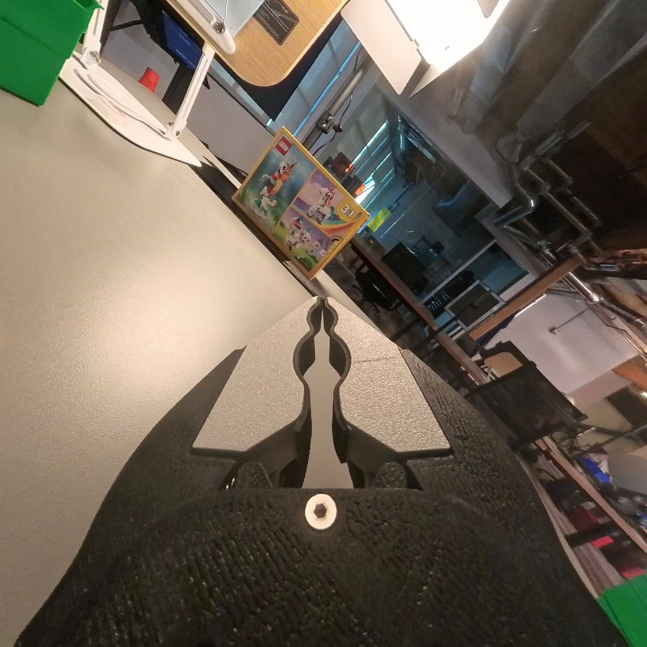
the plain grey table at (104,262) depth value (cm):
17.9
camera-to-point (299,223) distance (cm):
44.9
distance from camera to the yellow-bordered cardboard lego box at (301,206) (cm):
44.1
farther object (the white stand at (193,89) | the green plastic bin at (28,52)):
white stand
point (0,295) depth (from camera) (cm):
12.4
